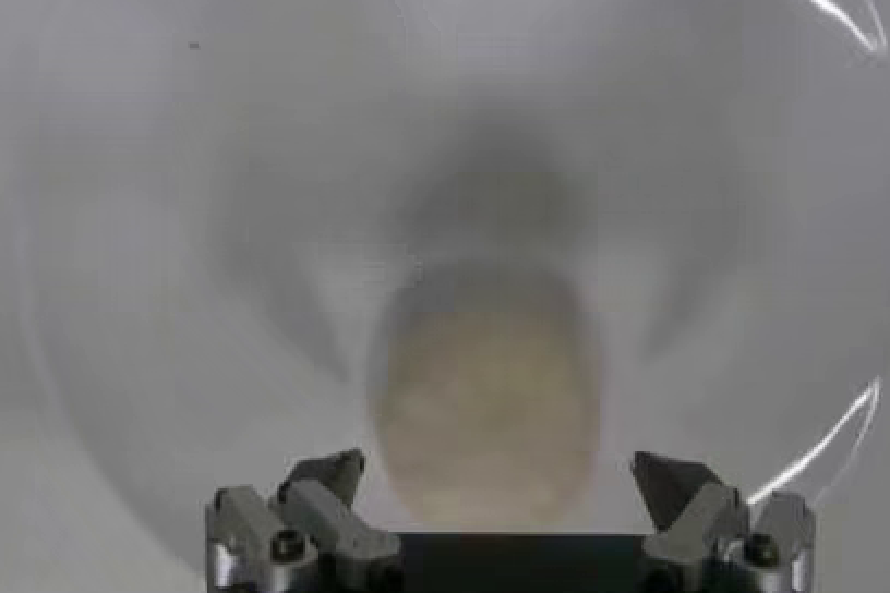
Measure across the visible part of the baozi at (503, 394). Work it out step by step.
Physical span ≈ 8.3 cm
Endpoints: (374, 394), (598, 394)
Span in pixels = 598 - 374 = 224 px
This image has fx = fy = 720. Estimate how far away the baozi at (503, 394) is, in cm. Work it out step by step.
Distance = focal length × physical span / span in pixels = 720 × 8.3 / 224 = 26.7 cm
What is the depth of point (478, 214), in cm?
26.2
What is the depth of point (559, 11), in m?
0.260
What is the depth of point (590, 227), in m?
0.266
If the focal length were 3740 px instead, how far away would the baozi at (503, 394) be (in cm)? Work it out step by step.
Distance = focal length × physical span / span in pixels = 3740 × 8.3 / 224 = 138.6 cm
